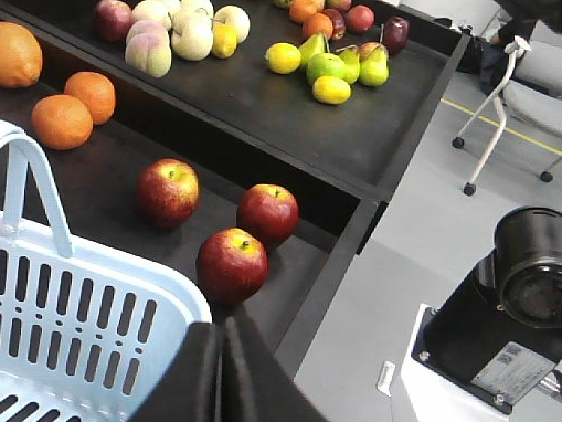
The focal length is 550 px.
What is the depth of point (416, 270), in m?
2.103
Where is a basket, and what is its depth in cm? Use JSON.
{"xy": [29, 334], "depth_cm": 45.1}
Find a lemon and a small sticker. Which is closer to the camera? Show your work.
Lemon: pixel (282, 55), depth ≈ 116.3 cm
Small sticker: pixel (517, 369), depth ≈ 46.4 cm
Compare the depths: 46.4 < 116.3
Closer: small sticker
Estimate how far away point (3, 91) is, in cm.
83.0
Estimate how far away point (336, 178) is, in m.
0.746
